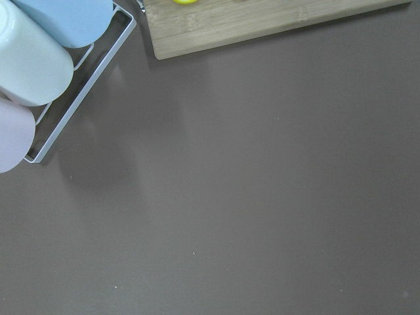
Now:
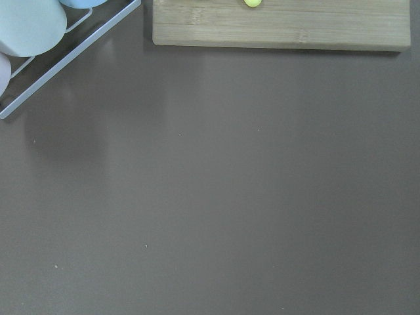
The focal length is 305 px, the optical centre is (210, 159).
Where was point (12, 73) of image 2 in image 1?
[36, 120]
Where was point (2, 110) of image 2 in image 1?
[36, 155]
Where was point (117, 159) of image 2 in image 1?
[148, 177]
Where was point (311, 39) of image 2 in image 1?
[312, 14]
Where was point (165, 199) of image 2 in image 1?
[201, 206]
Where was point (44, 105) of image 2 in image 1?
[71, 142]
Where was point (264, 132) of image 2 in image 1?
[283, 120]
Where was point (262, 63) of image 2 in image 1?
[267, 51]
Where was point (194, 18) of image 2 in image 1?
[190, 25]
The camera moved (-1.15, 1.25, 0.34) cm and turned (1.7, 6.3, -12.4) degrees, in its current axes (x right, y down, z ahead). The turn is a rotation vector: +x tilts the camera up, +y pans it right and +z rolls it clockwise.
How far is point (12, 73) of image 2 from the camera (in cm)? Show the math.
In image 1: (36, 120)
Lens distortion: small
Without the rotation = (36, 120) rotated by (-1.7, -6.3, 12.4) degrees = (2, 84)
Shift in y = 84 - 73 = 11 px
Pixels from centre = 84 - 159 = -75 px
Depth = (focal length * move down - pixels from centre * move ahead) / shift = (305 * 1.25 - (-75) * 0.34) / 11 = (381.25 - (-25.5)) / 11 = 406.75 / 11 = 37.0 cm
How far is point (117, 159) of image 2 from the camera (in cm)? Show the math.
In image 1: (148, 177)
Lens distortion: small
Without the rotation = (148, 177) rotated by (-1.7, -6.3, 12.4) degrees = (109, 169)
Shift in y = 169 - 159 = 10 px
Pixels from centre = 169 - 159 = 10 px
Depth = (focal length * move down - pixels from centre * move ahead) / shift = (305 * 1.25 - 10 * 0.34) / 10 = (381.25 - 3.4) / 10 = 377.85 / 10 = 37.8 cm
